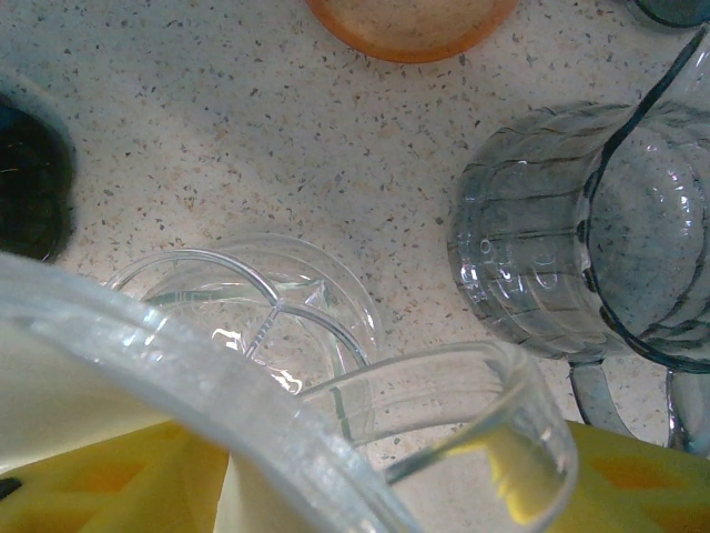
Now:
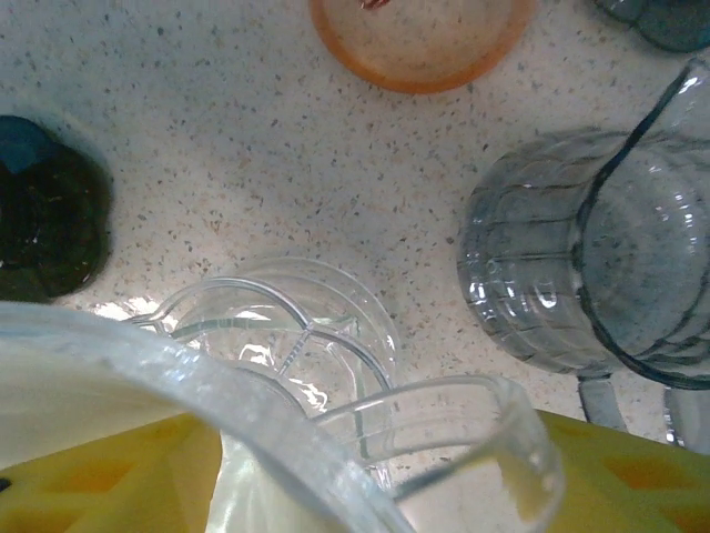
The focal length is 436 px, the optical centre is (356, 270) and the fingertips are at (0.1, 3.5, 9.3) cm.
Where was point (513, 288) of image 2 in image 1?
[508, 269]
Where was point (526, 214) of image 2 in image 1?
[523, 190]
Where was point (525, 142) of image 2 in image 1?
[519, 118]
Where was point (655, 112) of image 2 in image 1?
[667, 78]
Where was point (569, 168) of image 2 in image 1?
[571, 140]
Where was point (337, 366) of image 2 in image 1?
[319, 352]
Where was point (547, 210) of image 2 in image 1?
[547, 185]
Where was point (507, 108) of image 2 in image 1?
[500, 82]
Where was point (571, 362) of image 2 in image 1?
[566, 346]
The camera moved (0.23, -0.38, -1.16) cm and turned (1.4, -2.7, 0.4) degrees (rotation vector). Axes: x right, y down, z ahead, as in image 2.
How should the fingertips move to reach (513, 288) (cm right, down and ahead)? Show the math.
Same point in image 1: (508, 269)
Lens distortion: small, but there's too little parallax to triangulate reliably
Depth by eye ≈ 16.4 cm
Right of the camera = (x − centre x) × depth / focal length = (513 − 356) × 16.4 / 436 = 5.9 cm
Down from the camera = (y − centre y) × depth / focal length = (288 − 270) × 16.4 / 436 = 0.7 cm
From the fingertips = (right, down, depth) − fingertips = (5.9, 0.7, 16.4) − (0.1, 3.5, 9.3) = (5.8, -2.8, 7.1) cm
Between the fingers? no
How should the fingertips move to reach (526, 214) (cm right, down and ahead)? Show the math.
Same point in image 1: (523, 190)
Lens distortion: small
With the camera's turn undone = (523, 190) rotated by (-1.4, 2.7, -0.4) degrees = (546, 198)
Shift in x = 546 − 526 = 20 px
Pixels from centre = 546 − 356 = 190 px
Depth = (focal length × move right − pixels from centre × move ahead) / shift = (436 × 0.23 − 190 × (-1.16)) / 20 = (100.28 − (-220.4)) / 20 = 320.68 / 20 = 16.0 cm
Right of the camera = (x − centre x) × depth / focal length = (526 − 356) × 16.0 / 436 = 6.2 cm
Down from the camera = (y − centre y) × depth / focal length = (214 − 270) × 16.0 / 436 = -2.1 cm
From the fingertips = (right, down, depth) − fingertips = (6.2, -2.1, 16.0) − (0.1, 3.5, 9.3) = (6.1, -5.6, 6.7) cm
Between the fingers? no
